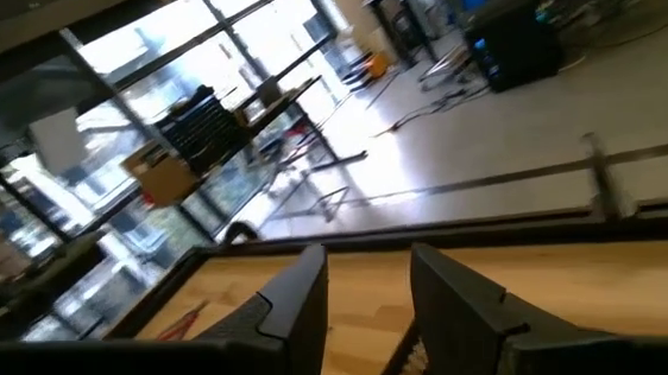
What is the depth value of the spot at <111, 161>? 3.60 m
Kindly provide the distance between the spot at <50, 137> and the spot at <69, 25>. 1.66 m
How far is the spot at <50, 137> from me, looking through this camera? 2.48 m
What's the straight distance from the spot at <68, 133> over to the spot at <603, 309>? 3.10 m
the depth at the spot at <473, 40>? 2.81 m
